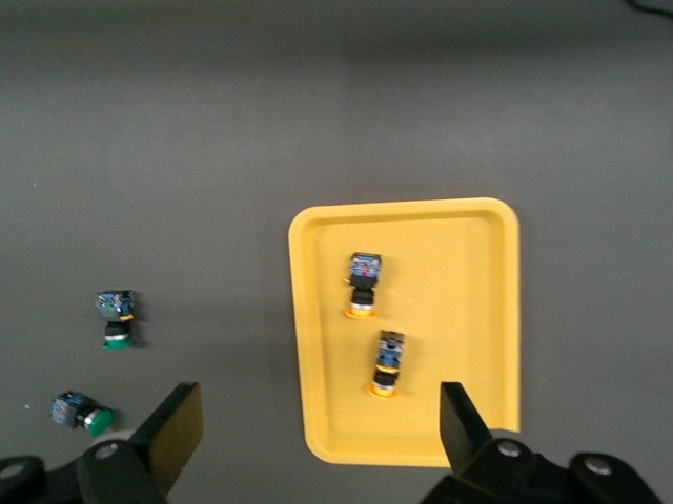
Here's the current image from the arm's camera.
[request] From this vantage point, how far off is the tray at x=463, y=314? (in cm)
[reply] 50.9
